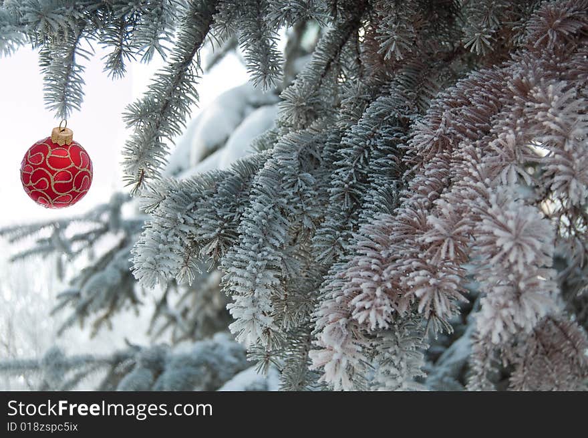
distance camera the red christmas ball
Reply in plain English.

The red christmas ball has a depth from the camera of 65.6 cm.

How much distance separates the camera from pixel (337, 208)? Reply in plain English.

Pixel (337, 208) has a depth from the camera of 60.6 cm.

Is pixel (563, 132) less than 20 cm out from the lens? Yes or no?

no

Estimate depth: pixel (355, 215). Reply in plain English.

The scene depth at pixel (355, 215) is 60.2 cm.

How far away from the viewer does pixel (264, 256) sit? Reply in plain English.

From the look of it, pixel (264, 256) is 56.3 cm from the camera.

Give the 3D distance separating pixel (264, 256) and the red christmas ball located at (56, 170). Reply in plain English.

The distance from pixel (264, 256) to the red christmas ball located at (56, 170) is 21.7 cm.

